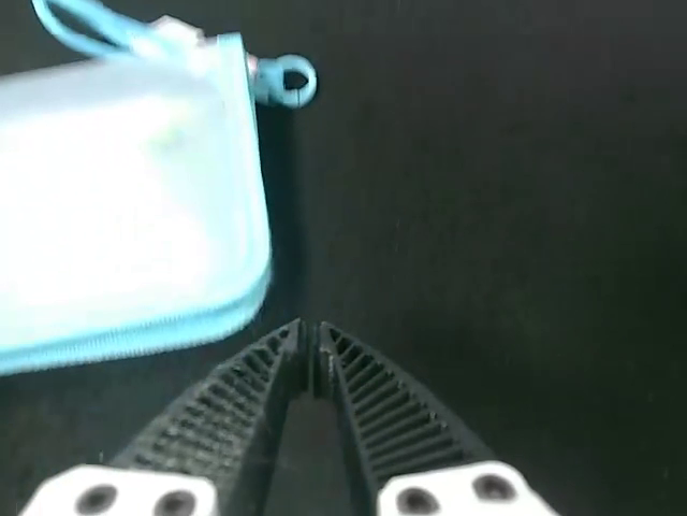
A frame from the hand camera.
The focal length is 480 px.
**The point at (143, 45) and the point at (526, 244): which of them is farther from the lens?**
point at (143, 45)

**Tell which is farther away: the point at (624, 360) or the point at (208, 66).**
point at (208, 66)

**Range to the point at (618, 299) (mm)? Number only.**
210

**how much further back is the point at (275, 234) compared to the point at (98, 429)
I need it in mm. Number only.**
32

